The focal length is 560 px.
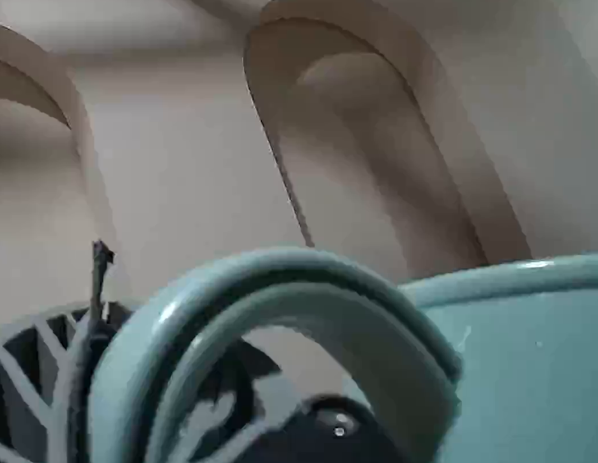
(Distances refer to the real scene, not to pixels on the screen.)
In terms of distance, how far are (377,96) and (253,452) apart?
6.998ft

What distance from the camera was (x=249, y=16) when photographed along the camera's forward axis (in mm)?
1711

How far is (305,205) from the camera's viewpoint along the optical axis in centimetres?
183.0

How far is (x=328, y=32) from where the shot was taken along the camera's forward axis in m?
2.112

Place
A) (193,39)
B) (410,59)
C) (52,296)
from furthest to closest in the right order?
1. (410,59)
2. (193,39)
3. (52,296)

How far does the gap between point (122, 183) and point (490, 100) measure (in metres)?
1.387

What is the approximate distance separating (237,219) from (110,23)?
66.6 cm

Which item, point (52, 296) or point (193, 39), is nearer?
point (52, 296)

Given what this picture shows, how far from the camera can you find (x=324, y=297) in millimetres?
102

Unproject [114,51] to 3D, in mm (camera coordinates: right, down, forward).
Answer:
(-485, -492, 1446)

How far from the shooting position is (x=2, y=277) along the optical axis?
130.2cm

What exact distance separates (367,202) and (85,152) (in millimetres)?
953

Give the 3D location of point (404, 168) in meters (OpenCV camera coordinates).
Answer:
(0.371, -0.213, 2.072)

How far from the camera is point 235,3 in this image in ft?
5.599

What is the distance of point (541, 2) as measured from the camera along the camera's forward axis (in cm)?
251.5

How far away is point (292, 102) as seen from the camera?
76.02 inches

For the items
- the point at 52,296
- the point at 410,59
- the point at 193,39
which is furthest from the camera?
the point at 410,59

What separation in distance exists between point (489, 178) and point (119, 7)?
132.8 cm

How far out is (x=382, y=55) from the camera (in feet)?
7.217

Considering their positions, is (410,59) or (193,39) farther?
(410,59)

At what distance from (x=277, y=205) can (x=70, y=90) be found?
64.1 centimetres

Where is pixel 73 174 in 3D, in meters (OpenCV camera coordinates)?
(-0.604, -0.146, 1.470)
